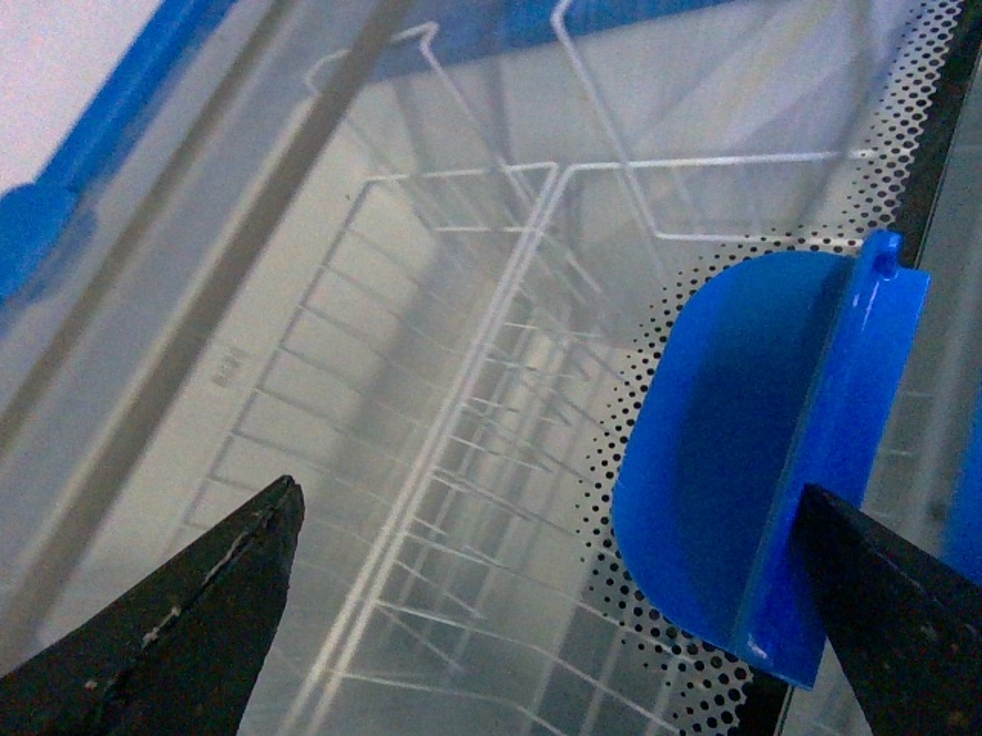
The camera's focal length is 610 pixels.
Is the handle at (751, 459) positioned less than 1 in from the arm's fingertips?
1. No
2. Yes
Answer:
1. No
